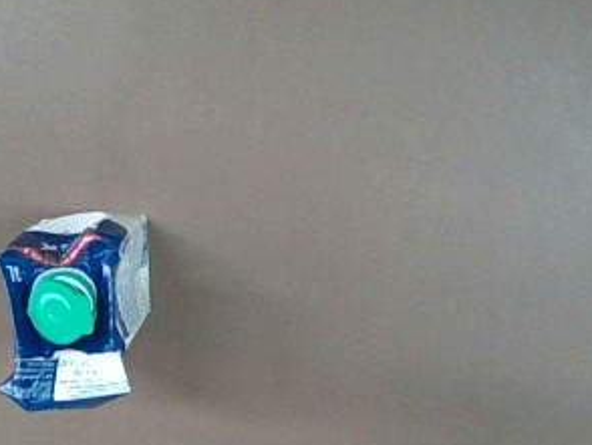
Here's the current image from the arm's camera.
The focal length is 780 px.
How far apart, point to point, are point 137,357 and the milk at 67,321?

~0.209m

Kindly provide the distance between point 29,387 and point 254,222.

~0.235m

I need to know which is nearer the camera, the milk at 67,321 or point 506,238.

the milk at 67,321

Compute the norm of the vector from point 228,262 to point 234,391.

~0.094m

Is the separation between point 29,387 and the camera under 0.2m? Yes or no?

no

